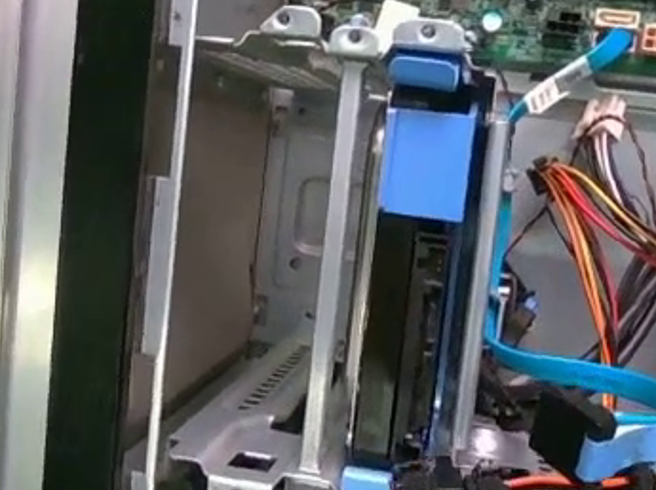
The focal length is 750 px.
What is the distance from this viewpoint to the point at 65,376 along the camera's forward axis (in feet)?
0.642

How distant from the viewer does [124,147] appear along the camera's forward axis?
186 mm

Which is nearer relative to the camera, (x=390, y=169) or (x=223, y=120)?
(x=390, y=169)

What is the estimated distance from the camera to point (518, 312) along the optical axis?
0.321 metres

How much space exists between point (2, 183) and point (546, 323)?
277 millimetres

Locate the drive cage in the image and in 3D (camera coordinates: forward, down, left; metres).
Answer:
[329, 327], at (0.201, 0.022, -0.001)

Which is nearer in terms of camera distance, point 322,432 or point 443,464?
point 443,464

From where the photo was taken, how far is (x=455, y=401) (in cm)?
20.4

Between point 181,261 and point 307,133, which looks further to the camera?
point 307,133

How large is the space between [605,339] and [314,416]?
0.122 metres

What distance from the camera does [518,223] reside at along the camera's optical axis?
336 millimetres

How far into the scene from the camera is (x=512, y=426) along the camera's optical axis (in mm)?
280

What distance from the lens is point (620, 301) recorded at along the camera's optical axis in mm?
278

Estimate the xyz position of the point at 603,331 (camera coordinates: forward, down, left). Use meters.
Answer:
(0.266, 0.031, -0.100)

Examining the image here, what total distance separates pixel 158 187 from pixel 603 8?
213 mm

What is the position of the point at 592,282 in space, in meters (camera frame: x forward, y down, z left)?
(0.266, 0.013, -0.096)

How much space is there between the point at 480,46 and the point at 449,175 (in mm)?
152

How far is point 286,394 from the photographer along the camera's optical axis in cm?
27.3
